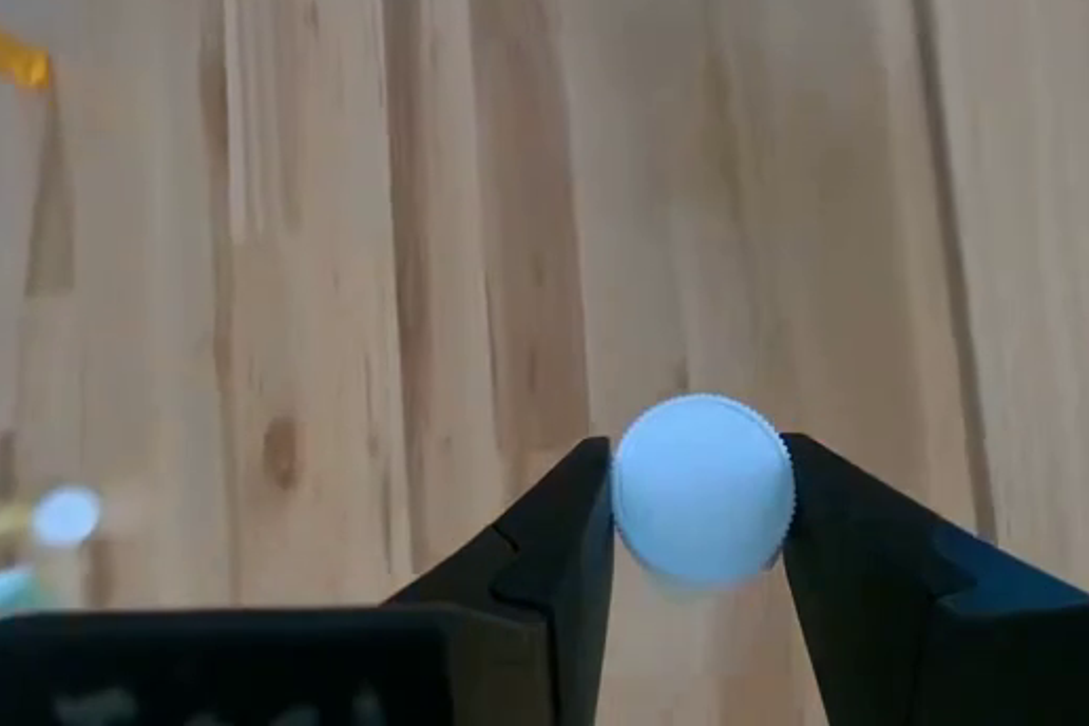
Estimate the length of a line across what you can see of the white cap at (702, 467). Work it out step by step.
Real size ≈ 2.6 cm
Edge pixels: (702, 395), (702, 585)
Apparent size = 585 − 395 = 190 px
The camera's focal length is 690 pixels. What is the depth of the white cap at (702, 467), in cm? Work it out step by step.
Distance from the camera = focal length × real size ÷ apparent size = 690 × 2.6 ÷ 190 = 9.4 cm
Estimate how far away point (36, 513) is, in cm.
34.6
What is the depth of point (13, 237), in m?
0.359
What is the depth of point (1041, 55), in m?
0.269
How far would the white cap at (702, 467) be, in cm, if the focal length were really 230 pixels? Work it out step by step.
Distance from the camera = focal length × real size ÷ apparent size = 230 × 2.6 ÷ 190 = 3.1 cm
